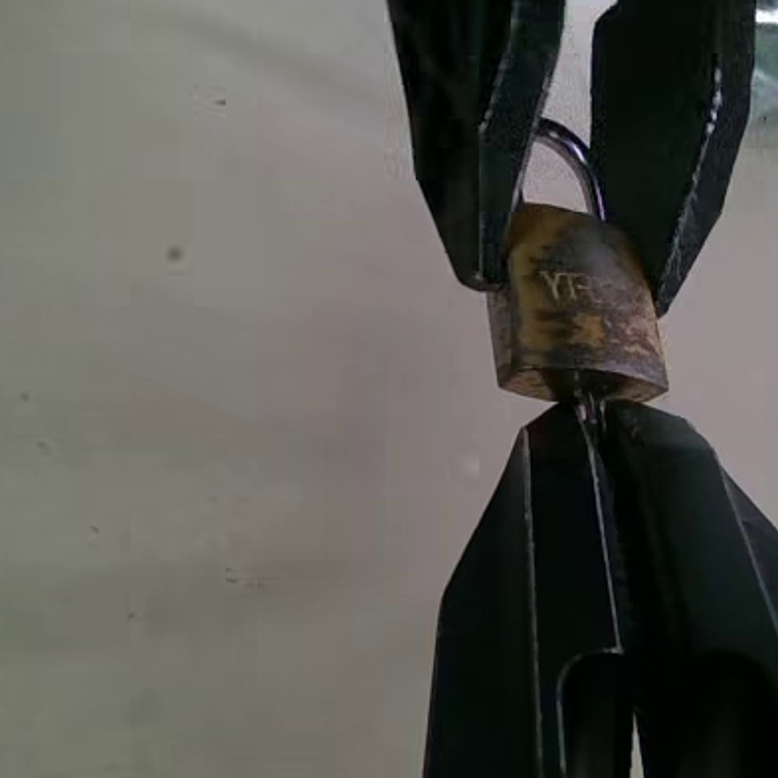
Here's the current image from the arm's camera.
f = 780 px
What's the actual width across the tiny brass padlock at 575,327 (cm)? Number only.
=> 2.0
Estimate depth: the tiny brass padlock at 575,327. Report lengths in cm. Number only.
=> 9.0
